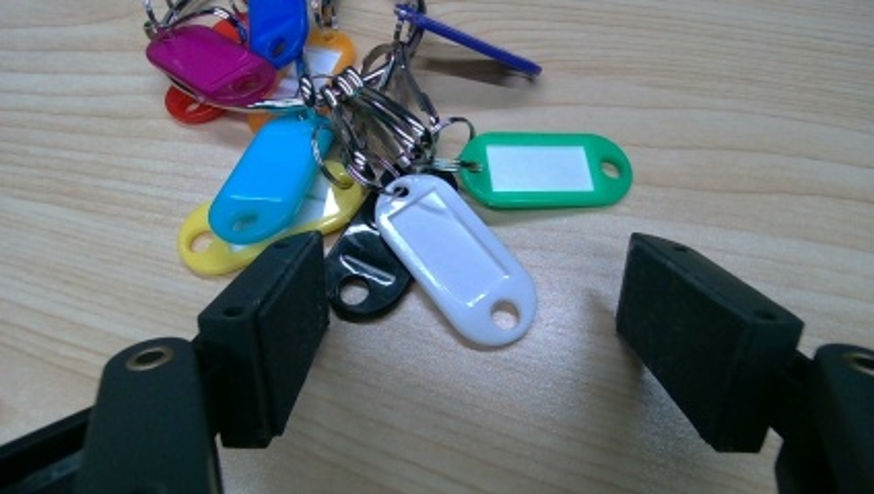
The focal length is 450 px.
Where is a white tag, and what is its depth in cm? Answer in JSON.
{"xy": [460, 256], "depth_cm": 10.7}
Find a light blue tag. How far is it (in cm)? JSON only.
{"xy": [266, 180], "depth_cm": 10.9}
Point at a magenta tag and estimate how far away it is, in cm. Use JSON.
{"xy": [207, 62], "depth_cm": 12.9}
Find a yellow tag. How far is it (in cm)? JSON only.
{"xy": [207, 248], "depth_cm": 11.4}
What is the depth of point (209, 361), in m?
0.063
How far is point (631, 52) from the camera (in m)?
0.149
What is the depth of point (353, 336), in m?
0.104
